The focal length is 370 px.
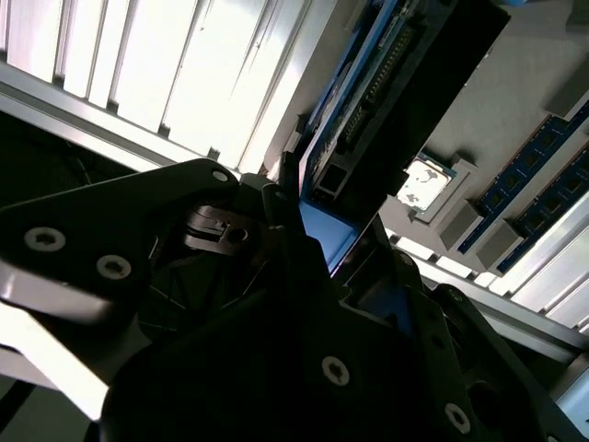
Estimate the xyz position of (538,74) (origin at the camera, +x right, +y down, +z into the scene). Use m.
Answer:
(0.155, -0.092, 0.228)

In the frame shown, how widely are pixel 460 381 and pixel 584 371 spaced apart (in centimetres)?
35.1

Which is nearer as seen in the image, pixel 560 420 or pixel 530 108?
pixel 560 420

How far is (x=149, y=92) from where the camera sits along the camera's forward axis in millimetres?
256

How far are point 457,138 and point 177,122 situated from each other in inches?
7.84

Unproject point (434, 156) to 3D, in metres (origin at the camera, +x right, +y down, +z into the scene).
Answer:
(0.099, -0.044, 0.255)

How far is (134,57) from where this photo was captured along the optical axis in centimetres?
24.5

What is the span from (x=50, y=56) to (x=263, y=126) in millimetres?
154

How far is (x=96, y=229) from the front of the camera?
7.2 centimetres

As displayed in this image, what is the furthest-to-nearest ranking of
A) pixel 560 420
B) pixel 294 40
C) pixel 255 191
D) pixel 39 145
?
1. pixel 39 145
2. pixel 294 40
3. pixel 255 191
4. pixel 560 420

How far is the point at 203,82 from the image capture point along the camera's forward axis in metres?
0.250

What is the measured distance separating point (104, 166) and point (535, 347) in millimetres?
1221

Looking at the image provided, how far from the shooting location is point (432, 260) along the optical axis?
30.9 cm

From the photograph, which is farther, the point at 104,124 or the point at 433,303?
the point at 104,124

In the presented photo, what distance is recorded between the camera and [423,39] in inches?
3.61

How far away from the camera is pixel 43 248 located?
64 mm

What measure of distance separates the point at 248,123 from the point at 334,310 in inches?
8.18

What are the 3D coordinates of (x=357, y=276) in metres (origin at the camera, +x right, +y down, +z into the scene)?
(0.023, 0.020, 0.129)

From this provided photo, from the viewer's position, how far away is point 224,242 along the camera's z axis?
0.114m

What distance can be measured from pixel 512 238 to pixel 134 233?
0.267 meters

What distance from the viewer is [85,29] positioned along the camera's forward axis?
0.782 ft

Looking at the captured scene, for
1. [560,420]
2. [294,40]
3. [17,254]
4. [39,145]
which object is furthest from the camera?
[39,145]

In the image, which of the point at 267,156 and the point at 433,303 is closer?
the point at 433,303
